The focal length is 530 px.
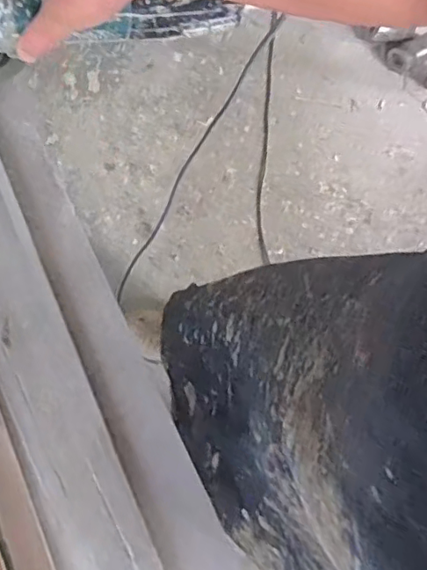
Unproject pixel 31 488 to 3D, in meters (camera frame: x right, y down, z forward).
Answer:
(-0.141, 0.150, 0.421)

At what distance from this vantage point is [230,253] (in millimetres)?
1429

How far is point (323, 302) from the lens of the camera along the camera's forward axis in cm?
53.7

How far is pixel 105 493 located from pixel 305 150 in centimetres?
127.5

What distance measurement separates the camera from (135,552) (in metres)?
0.44

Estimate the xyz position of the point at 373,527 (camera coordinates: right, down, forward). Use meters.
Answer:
(0.082, 0.127, 0.352)

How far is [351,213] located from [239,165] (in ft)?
1.06

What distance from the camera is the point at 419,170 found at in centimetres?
161.2

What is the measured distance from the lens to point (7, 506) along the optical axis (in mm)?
413

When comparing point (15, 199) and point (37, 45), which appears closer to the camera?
point (37, 45)

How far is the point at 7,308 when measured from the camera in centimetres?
43.0

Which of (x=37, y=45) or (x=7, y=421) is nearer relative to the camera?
(x=37, y=45)

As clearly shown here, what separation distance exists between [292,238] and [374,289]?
102.7 cm

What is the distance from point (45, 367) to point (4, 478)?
8.4 cm

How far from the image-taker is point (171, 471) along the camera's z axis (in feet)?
1.49

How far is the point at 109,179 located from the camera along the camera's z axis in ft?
4.50

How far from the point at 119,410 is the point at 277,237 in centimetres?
107.6

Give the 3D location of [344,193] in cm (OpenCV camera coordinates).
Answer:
(34.6, -26.9, 153.9)

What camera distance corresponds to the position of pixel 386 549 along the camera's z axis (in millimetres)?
339

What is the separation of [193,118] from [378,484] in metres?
1.26
